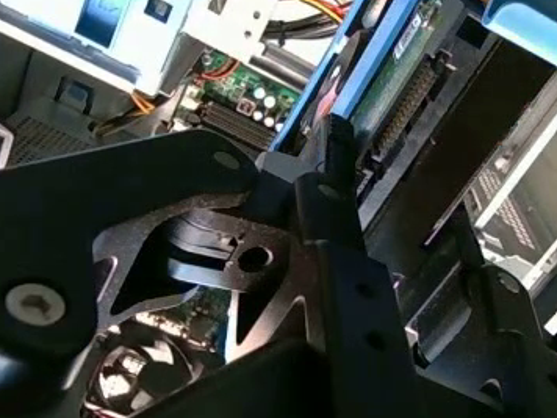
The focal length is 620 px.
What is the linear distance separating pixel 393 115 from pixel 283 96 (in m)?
0.33

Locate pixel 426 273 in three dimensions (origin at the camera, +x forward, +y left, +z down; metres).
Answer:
(0.141, -0.034, 0.015)

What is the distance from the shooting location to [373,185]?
0.457 feet

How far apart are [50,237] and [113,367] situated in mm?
433

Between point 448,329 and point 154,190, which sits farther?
point 448,329

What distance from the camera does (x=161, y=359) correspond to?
499 mm

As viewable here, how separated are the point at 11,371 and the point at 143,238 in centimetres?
3.3

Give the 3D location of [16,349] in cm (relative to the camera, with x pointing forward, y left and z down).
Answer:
(6.6, 2.7, 1.5)

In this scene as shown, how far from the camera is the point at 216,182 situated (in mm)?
108

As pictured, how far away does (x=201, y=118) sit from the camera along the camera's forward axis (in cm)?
45.8

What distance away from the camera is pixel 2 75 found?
428 mm

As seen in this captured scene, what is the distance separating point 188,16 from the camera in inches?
11.48

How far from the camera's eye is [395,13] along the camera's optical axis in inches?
6.01

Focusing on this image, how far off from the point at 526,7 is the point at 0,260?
0.327 feet

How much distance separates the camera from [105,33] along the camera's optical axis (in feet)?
0.96

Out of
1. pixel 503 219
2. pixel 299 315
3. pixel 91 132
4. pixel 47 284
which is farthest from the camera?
pixel 91 132

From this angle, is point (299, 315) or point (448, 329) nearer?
point (299, 315)

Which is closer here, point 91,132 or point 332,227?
point 332,227

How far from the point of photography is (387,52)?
6.06 inches

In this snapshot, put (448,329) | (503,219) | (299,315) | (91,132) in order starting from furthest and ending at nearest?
(91,132) → (503,219) → (448,329) → (299,315)

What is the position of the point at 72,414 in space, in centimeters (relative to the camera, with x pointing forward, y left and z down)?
(7.3, 2.3, 2.3)

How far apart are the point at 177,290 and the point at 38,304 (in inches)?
1.77

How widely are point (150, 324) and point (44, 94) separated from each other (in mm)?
201
